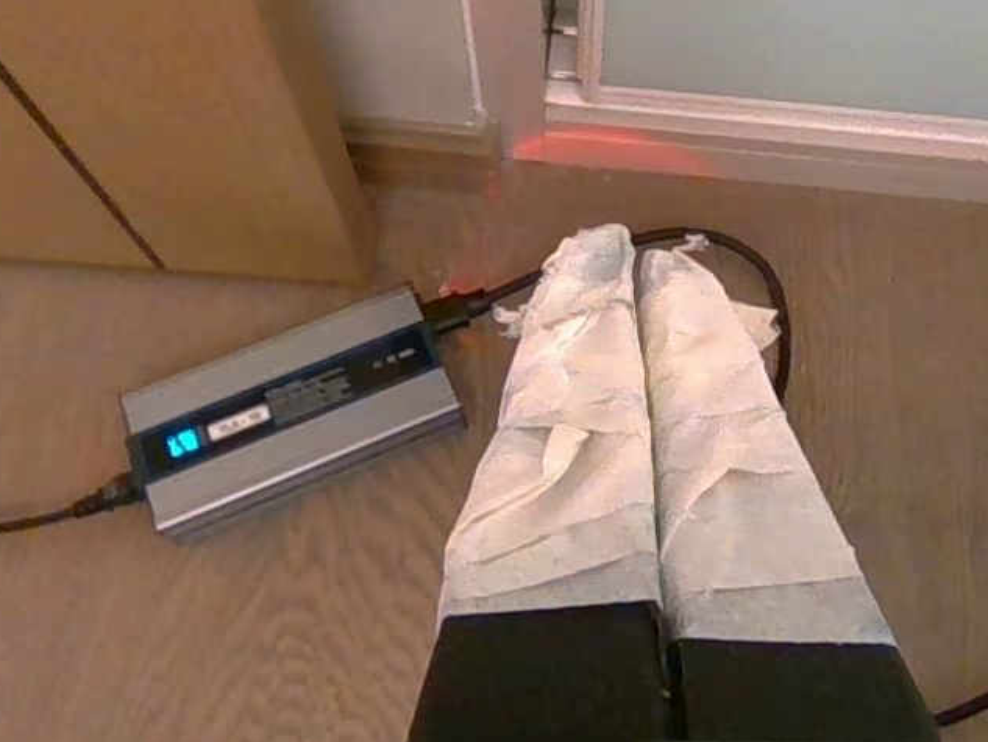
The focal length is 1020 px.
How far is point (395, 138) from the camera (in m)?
0.76
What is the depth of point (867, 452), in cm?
70.6
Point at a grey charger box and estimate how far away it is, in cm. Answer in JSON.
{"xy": [252, 425], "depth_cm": 66.2}
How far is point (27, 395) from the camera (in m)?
0.73
